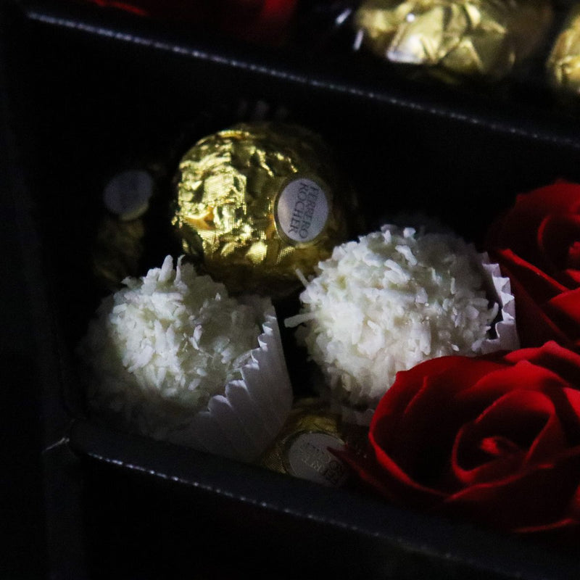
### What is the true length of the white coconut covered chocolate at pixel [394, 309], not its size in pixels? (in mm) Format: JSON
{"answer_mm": 30}

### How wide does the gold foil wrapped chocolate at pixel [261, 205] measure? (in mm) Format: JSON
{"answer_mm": 30}

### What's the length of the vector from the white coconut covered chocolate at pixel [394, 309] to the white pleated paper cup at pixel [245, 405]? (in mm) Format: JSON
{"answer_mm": 28}

